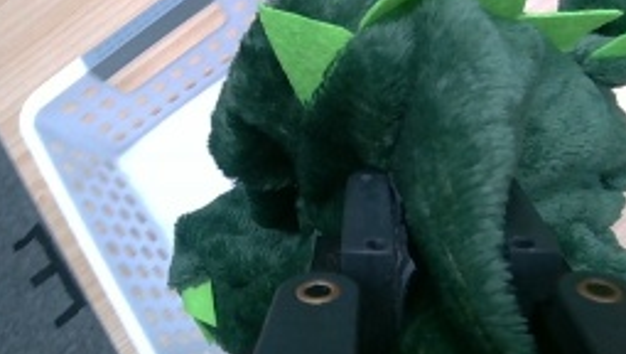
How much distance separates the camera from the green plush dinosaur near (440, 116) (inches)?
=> 3.1
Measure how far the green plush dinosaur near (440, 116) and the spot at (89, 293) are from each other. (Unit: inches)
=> 13.1
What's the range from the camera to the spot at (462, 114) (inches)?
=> 3.0
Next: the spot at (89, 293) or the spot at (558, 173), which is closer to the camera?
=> spot at (558, 173)
